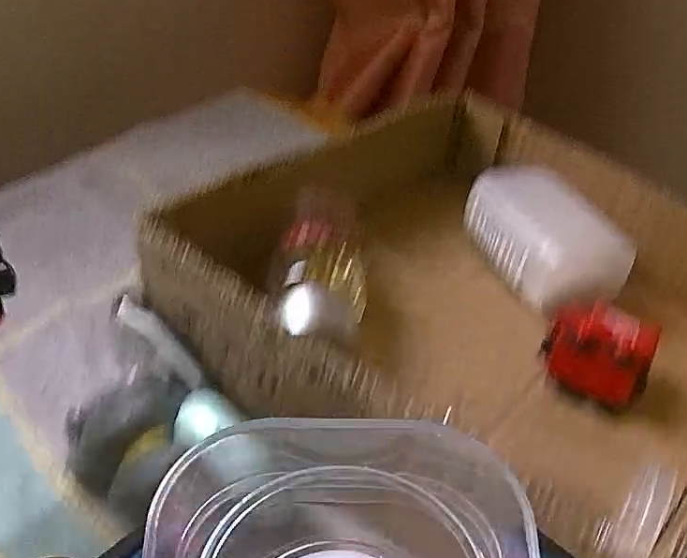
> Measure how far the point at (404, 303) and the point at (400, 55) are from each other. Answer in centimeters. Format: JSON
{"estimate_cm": 44.0}
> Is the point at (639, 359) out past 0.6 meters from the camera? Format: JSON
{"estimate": false}
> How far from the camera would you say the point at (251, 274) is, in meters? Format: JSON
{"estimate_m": 0.363}
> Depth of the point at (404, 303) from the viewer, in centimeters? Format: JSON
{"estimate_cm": 36.0}
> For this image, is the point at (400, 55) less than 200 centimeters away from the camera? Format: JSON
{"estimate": true}
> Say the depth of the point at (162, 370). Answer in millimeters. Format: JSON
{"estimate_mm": 301}
